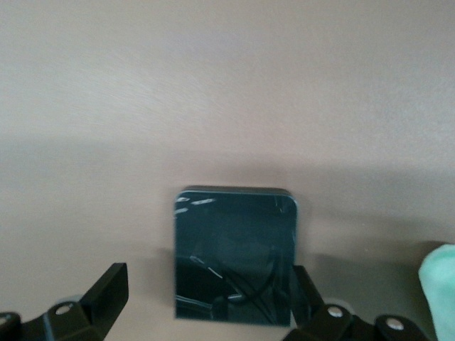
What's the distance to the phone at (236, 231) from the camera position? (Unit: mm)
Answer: about 168 mm
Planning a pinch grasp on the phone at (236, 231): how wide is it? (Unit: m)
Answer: about 0.073 m
